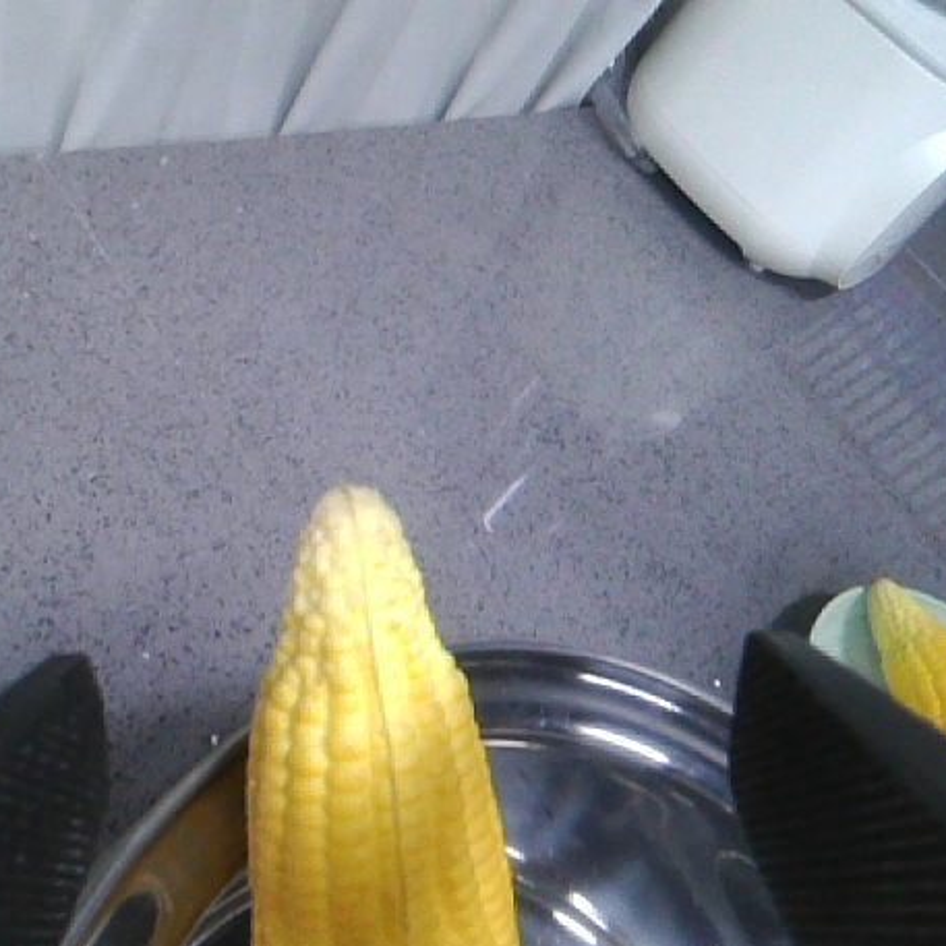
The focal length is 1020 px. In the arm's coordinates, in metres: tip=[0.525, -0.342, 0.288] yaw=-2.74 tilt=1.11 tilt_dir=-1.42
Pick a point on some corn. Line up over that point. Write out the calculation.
Corn: pixel (379, 870)
Spot straight below the gripper: (248, 849)
Offset right in the picture: about 0.017 m
Offset up in the picture: about -0.003 m
Picture right, in the arm's axes = (cos(yaw), sin(yaw)) = (cos(-2.74), sin(-2.74)) = (-0.920, -0.391)
Picture up, in the arm's axes = (-sin(yaw), cos(yaw)) = (0.391, -0.920)
Move = offset right * picture right + offset up * picture up = 0.017 * (-0.920, -0.391) + (-0.003) * (0.391, -0.920) = (-0.017, -0.004) m
Target = tip + move = (0.525, -0.342) + (-0.017, -0.004) = (0.508, -0.346) m
Distance to move = sqrt((-0.017)^2 + (-0.004)^2) = 0.017 m
Lined up already (within 0.02 m)? 0.017 < 0.02, so yes
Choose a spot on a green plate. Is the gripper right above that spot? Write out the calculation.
Green plate: pixel (839, 632)
Spot straight below the gripper: (248, 849)
Offset right in the picture: about 0.311 m
Offset up in the picture: about 0.175 m
Picture right, in the arm's axes = (cos(yaw), sin(yaw)) = (cos(-2.74), sin(-2.74)) = (-0.920, -0.391)
Picture up, in the arm's axes = (-sin(yaw), cos(yaw)) = (0.391, -0.920)
Move = offset right * picture right + offset up * picture up = 0.311 * (-0.920, -0.391) + 0.175 * (0.391, -0.920) = (-0.218, -0.283) m
Target = tip + move = (0.525, -0.342) + (-0.218, -0.283) = (0.307, -0.625) m
Distance to move = sqrt((-0.218)^2 + (-0.283)^2) = 0.357 m
Lined up (within 0.02 m)? 0.357 >= 0.02, so no
